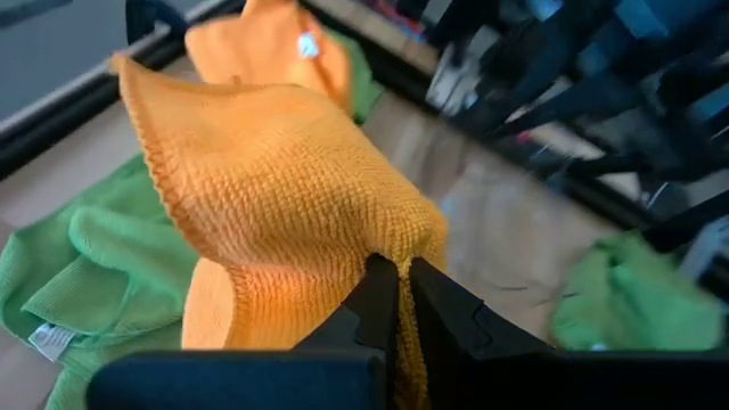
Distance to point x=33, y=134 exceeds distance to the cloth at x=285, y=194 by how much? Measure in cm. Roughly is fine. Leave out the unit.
20
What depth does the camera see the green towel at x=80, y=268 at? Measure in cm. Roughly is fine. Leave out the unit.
25
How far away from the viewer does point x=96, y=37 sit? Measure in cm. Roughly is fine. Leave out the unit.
39
